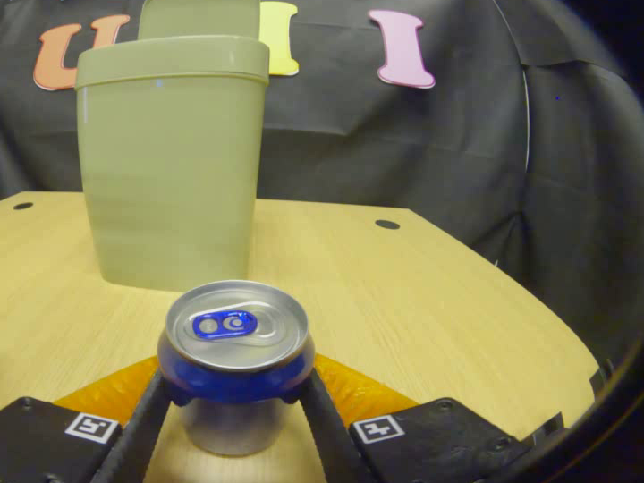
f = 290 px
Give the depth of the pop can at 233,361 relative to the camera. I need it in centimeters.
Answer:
About 8.6 centimeters from the camera.
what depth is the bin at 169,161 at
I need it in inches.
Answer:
Approximately 9.0 inches.
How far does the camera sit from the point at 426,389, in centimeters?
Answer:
21.5 centimeters.
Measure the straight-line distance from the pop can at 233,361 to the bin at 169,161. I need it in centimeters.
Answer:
The distance is about 22.4 centimeters.
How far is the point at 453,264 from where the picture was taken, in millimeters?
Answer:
The depth is 488 millimeters.
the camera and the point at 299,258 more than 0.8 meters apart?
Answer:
No.
